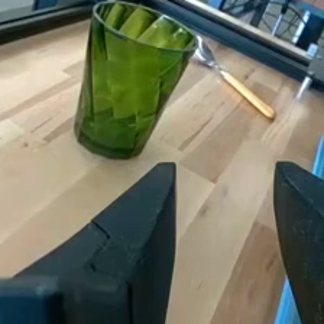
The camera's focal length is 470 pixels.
Q1. How far is the cup at pixel 132,83 from where the picture was taken?
(1) 36.8 centimeters
(2) 60.6 centimeters
A1. (1) 36.8 centimeters

Q2. Does the cup at pixel 132,83 have a width larger than 12 centimeters?
(1) No
(2) Yes
A2. (1) No

Q3. From end to end, how long is the cup at pixel 132,83?
(1) 28.4 centimeters
(2) 13.4 centimeters
A3. (2) 13.4 centimeters

